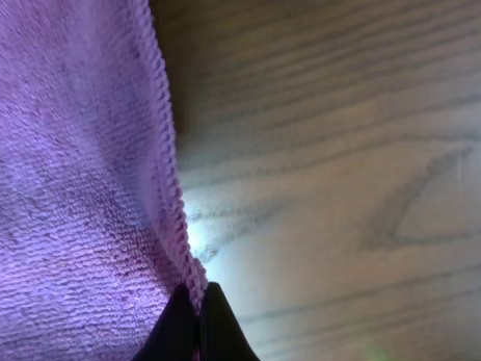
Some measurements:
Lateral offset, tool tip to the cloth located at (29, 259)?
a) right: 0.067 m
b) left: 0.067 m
b
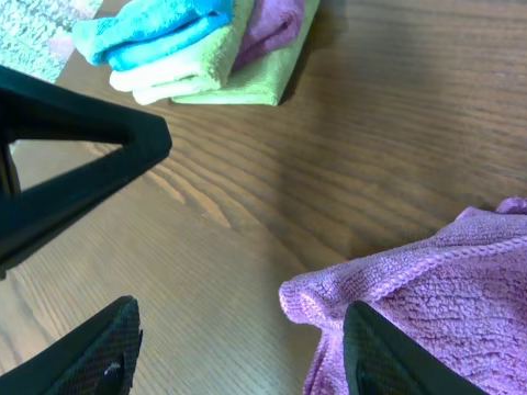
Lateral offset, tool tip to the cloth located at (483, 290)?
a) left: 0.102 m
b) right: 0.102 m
b
